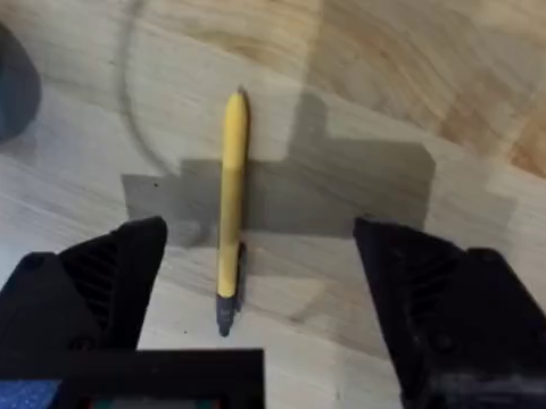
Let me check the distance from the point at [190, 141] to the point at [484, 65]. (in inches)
5.1 in.
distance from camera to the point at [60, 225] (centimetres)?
22.8 cm.
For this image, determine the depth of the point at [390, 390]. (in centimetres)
27.2 cm.
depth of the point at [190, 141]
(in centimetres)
19.5 cm.
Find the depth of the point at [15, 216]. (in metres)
0.227 m.
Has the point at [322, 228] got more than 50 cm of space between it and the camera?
Nope.
